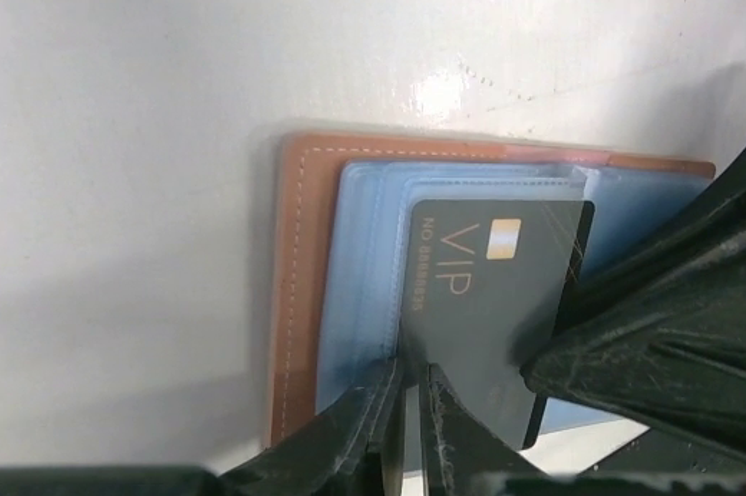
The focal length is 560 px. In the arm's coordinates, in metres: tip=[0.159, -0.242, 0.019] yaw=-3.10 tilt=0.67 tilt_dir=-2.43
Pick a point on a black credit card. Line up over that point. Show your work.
Black credit card: pixel (492, 268)
Going straight down, the gripper lands at: (405, 364)
Offset right in the picture ≈ 0.026 m
Offset up in the picture ≈ 0.023 m
Picture right, in the arm's axes = (cos(yaw), sin(yaw)) = (cos(-3.10), sin(-3.10)) = (-0.999, -0.042)
Picture up, in the arm's axes = (-sin(yaw), cos(yaw)) = (0.042, -0.999)
Move = offset right * picture right + offset up * picture up = 0.026 * (-0.999, -0.042) + 0.023 * (0.042, -0.999) = (-0.025, -0.024) m
Target = tip + move = (0.159, -0.242) + (-0.025, -0.024) = (0.134, -0.266) m
Distance to move = sqrt((-0.025)^2 + (-0.024)^2) = 0.035 m
Already lined up (within 0.02 m)? 0.035 >= 0.02, so no
